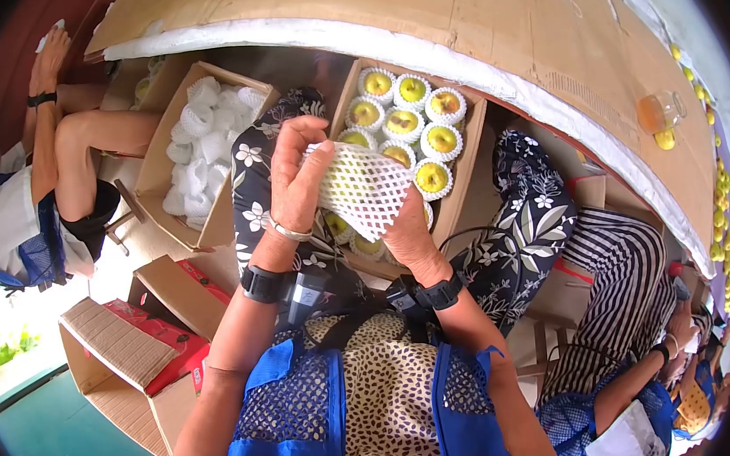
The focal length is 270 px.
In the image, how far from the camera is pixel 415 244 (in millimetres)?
284

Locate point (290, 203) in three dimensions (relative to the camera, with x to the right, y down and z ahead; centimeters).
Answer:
(-6.9, -2.3, 24.1)

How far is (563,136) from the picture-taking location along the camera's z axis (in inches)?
12.34

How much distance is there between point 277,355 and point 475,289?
0.297 meters

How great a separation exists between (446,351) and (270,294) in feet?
0.632

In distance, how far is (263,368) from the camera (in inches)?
9.19

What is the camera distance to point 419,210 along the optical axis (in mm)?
292

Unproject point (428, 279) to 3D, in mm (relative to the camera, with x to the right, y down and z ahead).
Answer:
(73, 59, 300)

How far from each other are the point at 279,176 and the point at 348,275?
0.234m

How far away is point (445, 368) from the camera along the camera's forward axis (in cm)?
21.8

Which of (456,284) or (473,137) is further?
(473,137)

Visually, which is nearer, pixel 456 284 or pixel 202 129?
pixel 456 284

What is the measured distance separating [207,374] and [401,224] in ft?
0.942

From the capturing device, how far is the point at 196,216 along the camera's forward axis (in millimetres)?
573

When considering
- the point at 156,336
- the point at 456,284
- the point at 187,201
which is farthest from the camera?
the point at 187,201

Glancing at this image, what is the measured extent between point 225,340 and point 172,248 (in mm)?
758

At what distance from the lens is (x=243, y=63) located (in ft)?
2.346

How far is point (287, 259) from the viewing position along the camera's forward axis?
0.272 m

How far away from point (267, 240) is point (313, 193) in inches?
2.71

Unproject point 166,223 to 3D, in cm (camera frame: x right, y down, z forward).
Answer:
(-47.8, -1.4, 52.0)

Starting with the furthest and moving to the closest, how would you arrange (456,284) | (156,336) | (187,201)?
(187,201), (156,336), (456,284)

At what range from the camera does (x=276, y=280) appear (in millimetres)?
267
